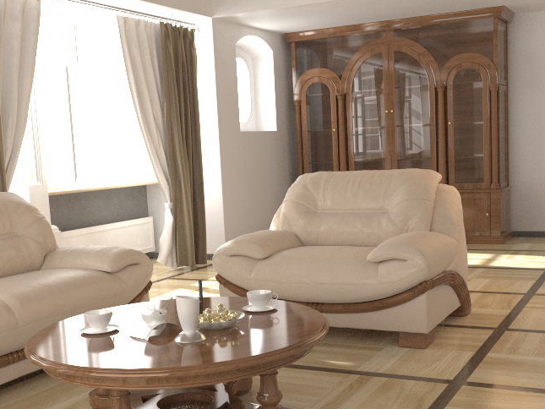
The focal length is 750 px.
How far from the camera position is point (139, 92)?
6489mm

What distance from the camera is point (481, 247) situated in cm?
732

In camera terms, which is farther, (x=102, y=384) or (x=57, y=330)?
(x=57, y=330)

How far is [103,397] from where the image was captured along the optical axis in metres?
3.06

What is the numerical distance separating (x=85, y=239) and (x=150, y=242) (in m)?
0.95

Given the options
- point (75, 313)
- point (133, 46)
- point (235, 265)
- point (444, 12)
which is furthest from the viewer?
point (444, 12)

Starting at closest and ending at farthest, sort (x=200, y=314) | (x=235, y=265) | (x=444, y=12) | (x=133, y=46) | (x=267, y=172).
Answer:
(x=200, y=314) < (x=235, y=265) < (x=133, y=46) < (x=444, y=12) < (x=267, y=172)

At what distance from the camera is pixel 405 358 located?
3.67 meters

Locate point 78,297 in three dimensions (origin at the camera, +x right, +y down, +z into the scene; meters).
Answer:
(-0.97, 0.46, 3.71)

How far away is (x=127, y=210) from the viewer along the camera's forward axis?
7390 millimetres

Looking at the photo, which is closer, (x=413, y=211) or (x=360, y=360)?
(x=360, y=360)

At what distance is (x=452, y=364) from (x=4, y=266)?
7.75 feet

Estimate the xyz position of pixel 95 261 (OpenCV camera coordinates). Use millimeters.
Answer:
(-963, 311, 4067)

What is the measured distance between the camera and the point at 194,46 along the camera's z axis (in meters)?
7.08

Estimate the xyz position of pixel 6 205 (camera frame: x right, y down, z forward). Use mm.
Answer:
(-1488, 9, 4214)

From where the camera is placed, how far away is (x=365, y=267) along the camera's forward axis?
3938 mm

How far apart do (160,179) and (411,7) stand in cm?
284

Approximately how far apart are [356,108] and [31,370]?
17.5 ft

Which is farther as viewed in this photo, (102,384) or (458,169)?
(458,169)

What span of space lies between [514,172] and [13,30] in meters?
5.17

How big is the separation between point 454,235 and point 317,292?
0.92 m

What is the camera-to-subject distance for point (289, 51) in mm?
8576

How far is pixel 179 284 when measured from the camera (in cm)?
610
